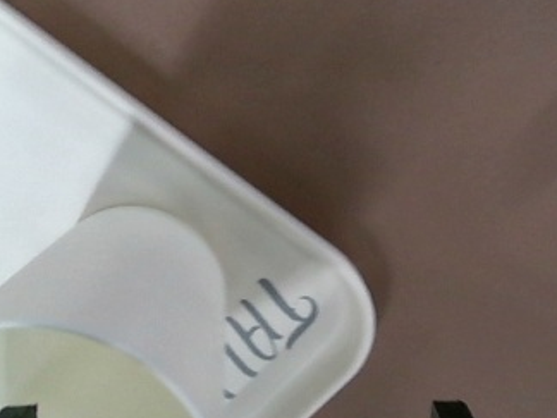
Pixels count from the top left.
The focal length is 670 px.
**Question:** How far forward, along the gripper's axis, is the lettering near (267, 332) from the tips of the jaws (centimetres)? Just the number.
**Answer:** 6.4

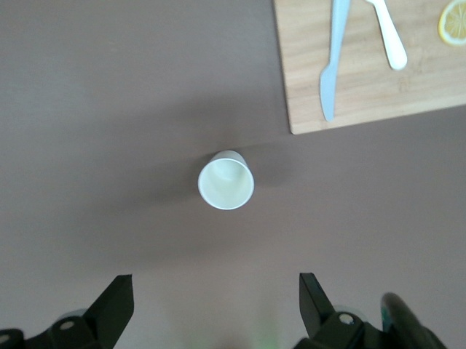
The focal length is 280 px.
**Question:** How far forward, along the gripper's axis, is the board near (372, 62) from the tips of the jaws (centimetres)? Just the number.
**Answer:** 25.6

